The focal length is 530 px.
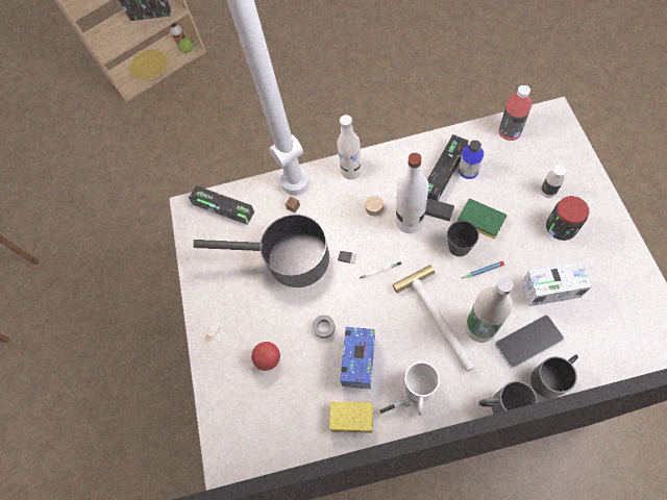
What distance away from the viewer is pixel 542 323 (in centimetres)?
129.1

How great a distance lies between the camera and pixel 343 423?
1.212 m

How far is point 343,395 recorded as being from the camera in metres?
1.273

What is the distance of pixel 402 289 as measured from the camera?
1348 mm

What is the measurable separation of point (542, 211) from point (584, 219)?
0.142m

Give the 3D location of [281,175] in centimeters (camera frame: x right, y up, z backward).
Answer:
(-14.5, 21.0, -150.3)

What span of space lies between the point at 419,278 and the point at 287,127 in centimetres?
49.7

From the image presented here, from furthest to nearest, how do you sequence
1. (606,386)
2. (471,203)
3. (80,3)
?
(80,3) > (471,203) > (606,386)

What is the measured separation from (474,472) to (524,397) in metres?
0.942

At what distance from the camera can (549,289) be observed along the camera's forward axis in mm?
1252

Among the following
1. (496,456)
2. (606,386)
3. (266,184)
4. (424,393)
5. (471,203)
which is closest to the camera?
(606,386)

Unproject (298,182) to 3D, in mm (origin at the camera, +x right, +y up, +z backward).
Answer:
(-97, 187, -1485)

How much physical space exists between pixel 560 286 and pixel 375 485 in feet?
3.815

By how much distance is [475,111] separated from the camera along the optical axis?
8.734 feet

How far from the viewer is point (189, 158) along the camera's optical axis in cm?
270.6

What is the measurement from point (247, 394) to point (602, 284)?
915mm

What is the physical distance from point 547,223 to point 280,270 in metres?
0.705

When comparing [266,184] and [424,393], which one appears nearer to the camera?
[424,393]

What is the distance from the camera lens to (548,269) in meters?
1.272

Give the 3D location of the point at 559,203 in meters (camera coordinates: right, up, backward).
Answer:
(0.555, 0.114, -1.314)

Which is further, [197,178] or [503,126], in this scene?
[197,178]

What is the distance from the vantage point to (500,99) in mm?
2679
